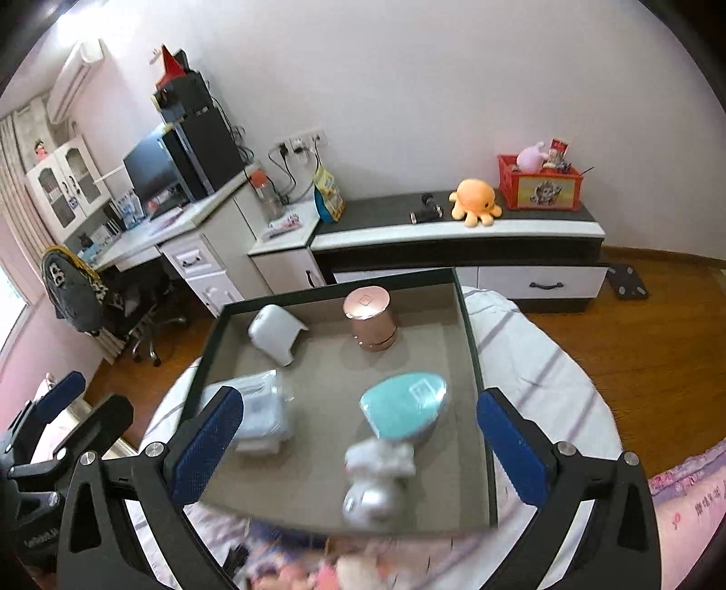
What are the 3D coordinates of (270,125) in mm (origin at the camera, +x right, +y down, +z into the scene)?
(-402, -853, 1035)

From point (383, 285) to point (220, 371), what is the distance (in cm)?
21.4

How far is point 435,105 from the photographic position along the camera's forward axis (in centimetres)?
86.1

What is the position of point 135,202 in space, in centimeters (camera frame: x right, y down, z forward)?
(-159.3, -77.8, 141.8)

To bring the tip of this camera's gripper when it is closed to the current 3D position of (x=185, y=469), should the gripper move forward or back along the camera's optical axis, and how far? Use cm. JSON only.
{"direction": "back", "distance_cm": 6.9}

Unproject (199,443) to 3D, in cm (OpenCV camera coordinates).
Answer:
(-5.1, 4.2, 7.2)

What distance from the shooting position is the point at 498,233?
848mm

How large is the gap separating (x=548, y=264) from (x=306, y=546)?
1095 millimetres

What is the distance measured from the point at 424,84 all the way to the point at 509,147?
44.3 cm

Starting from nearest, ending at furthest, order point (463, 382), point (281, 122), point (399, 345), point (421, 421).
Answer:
point (421, 421) → point (463, 382) → point (399, 345) → point (281, 122)

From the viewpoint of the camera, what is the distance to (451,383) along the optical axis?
0.242 m

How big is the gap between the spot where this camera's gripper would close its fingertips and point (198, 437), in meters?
0.077

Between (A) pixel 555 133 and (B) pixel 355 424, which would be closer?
(B) pixel 355 424

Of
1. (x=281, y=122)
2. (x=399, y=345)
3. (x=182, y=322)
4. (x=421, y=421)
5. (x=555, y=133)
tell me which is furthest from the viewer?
(x=182, y=322)

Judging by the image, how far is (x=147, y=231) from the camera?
1.100 metres

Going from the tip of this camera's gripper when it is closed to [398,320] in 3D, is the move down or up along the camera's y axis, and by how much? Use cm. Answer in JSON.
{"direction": "up", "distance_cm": 2.6}

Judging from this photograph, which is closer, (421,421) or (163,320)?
(421,421)

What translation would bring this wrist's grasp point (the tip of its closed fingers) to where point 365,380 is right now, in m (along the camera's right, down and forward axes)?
(0.006, 0.032, 0.140)

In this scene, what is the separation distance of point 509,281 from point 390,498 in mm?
1031

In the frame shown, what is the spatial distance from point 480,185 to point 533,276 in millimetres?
402

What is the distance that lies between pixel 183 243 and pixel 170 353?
96.0 centimetres

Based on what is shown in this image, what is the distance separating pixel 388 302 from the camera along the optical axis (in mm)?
261

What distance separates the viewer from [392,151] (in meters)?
1.061

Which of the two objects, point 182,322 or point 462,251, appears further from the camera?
point 182,322

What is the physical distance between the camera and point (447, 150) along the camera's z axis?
1.000m

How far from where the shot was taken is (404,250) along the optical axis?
3.352 feet

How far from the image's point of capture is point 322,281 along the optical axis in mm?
1203
